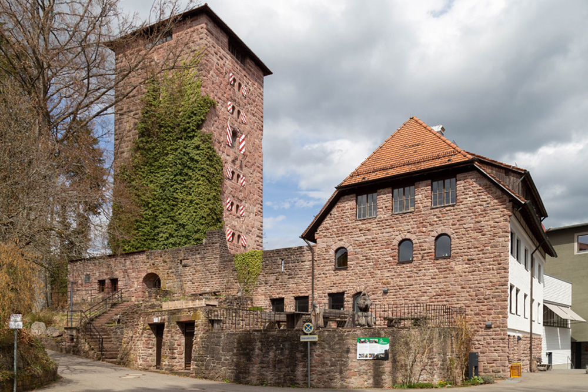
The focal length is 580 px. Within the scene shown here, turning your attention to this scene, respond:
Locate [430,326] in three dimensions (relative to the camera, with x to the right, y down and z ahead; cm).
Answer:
(413, 394, 1755)

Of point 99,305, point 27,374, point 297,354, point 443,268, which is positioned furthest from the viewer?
point 99,305

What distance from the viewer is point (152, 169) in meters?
31.6

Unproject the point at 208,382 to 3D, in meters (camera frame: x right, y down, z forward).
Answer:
(-2.59, 5.65, 17.61)

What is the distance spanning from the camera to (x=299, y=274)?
24.5m

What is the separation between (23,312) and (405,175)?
44.7ft

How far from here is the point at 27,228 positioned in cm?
1639

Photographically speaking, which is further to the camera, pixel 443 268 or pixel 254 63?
pixel 254 63

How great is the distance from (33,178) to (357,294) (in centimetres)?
1241

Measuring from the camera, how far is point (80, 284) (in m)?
31.9

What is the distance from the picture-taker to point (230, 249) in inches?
1254

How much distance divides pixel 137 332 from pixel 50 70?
9661 millimetres

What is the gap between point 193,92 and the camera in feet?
104

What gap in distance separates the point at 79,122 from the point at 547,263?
29.2 metres

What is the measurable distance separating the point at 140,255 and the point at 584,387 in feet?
69.7

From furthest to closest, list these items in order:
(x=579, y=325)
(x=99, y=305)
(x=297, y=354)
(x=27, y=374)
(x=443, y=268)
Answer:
1. (x=579, y=325)
2. (x=99, y=305)
3. (x=443, y=268)
4. (x=297, y=354)
5. (x=27, y=374)

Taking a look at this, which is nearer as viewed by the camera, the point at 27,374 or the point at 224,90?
the point at 27,374

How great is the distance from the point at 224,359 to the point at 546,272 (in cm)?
2553

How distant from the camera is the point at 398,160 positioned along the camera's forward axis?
22.8m

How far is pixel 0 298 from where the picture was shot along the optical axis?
14109mm

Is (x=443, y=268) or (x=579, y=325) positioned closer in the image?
(x=443, y=268)

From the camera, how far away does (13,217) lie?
53.4ft

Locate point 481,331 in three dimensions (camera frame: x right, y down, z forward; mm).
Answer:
(6301, 4555, 19484)
